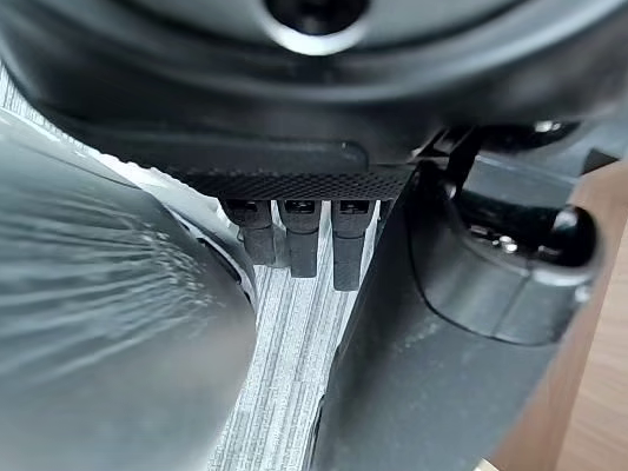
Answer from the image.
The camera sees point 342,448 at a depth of 0.075 metres.
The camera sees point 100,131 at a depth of 0.064 metres.
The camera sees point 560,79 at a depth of 0.047 metres.
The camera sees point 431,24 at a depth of 0.048 metres.
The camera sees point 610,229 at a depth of 0.519 metres.
